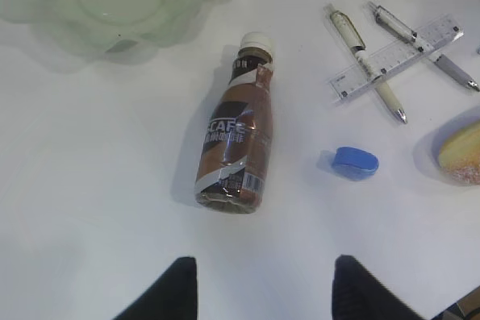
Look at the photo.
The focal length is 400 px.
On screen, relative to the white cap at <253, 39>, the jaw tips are lower.
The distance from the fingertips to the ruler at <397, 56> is 14.4 in.
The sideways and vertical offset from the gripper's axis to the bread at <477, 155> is 7.5 in to the right and 1.3 in down.
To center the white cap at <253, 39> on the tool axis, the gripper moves 0.3 in to the left and 2.4 in up.
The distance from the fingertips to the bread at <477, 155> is 12.2 in.
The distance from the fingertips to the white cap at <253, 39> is 11.6 in.
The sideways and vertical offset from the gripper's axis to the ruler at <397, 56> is 5.5 in to the right and 1.7 in up.
